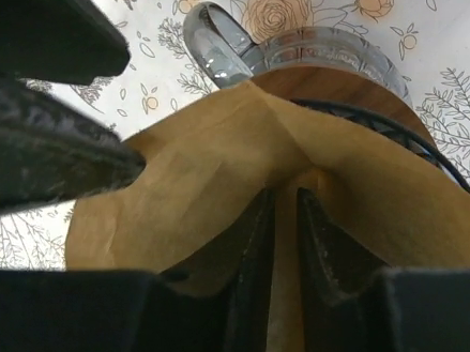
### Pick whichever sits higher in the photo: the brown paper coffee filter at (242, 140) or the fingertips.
The brown paper coffee filter at (242, 140).

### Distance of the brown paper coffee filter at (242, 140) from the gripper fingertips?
About 59 millimeters.

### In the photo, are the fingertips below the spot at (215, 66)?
Yes.

